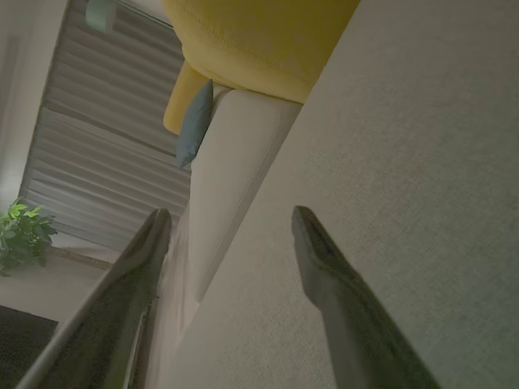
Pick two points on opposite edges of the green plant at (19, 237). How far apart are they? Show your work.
True size ≈ 76.4 cm
Opposite edges: (5, 277), (31, 208)
Size in pixels = sqrt((31 - 5)^2 + (277 - 208)^2) = 74 px
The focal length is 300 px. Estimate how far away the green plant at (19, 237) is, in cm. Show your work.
Distance from the camera = focal length * true size / size in pixels = 300 * 76.4 / 74 = 309.7 cm
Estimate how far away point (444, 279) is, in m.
0.156
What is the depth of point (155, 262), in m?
0.092
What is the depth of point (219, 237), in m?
0.736
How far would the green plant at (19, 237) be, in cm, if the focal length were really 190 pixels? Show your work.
Distance from the camera = focal length * true size / size in pixels = 190 * 76.4 / 74 = 196.2 cm
